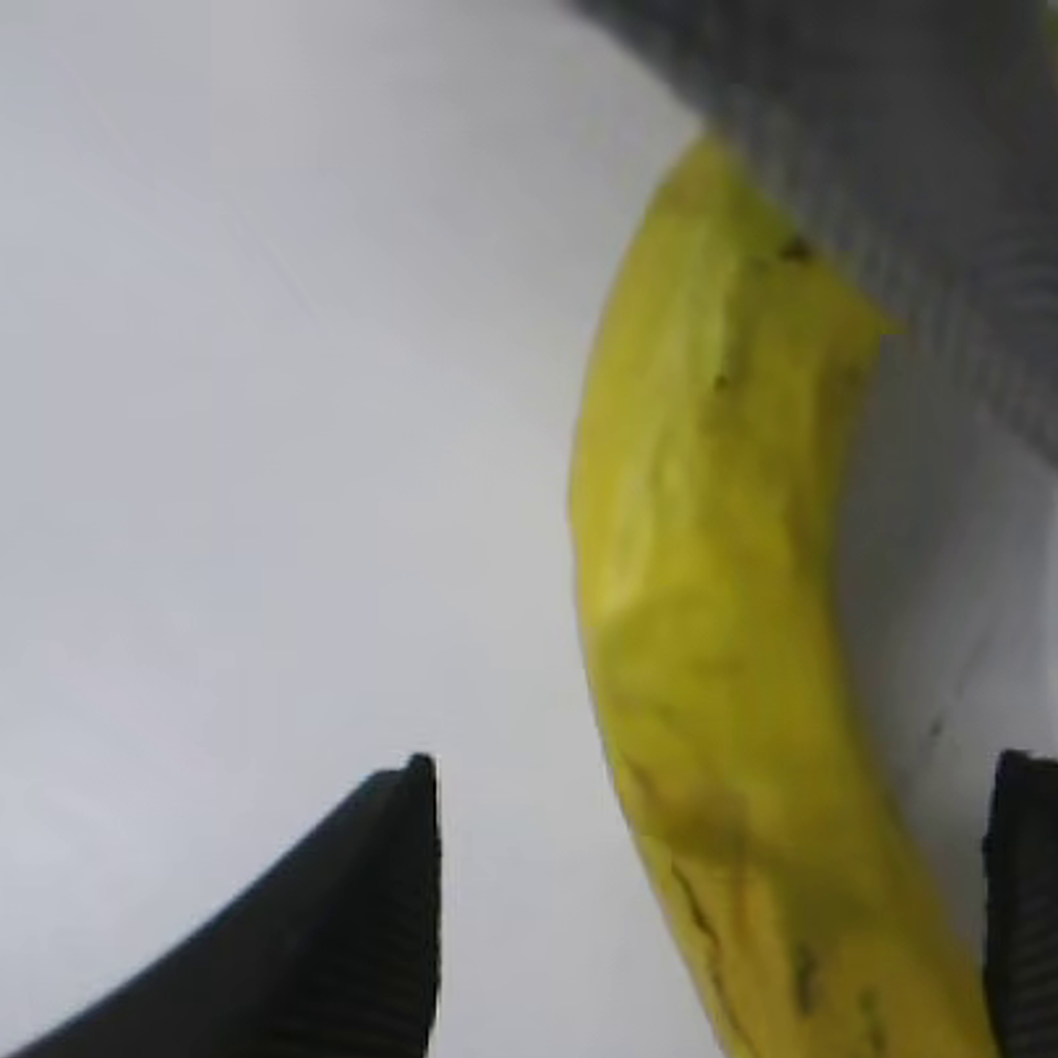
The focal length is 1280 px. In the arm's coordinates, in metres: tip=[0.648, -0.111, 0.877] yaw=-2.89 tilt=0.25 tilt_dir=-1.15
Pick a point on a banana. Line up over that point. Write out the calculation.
Banana: at (740, 837)
Going straight down, the gripper lands at: (711, 773)
Error right in the image: about 0.003 m
Error up in the image: about -0.008 m
Image right, in the arm's axes = (cos(yaw), sin(yaw)) = (cos(-2.89), sin(-2.89)) = (-0.969, -0.249)
Image up, in the arm's axes = (-sin(yaw), cos(yaw)) = (0.249, -0.969)
Move = error right * image right + error up * image up = 0.003 * (-0.969, -0.249) + (-0.008) * (0.249, -0.969) = (-0.005, 0.007) m
Goal = tip + move = (0.648, -0.111) + (-0.005, 0.007) = (0.643, -0.104) m
Distance to move = sqrt((-0.005)^2 + 0.007^2) = 0.009 m
Lined up before the move (within 0.02 m)? 0.009 < 0.02, so yes
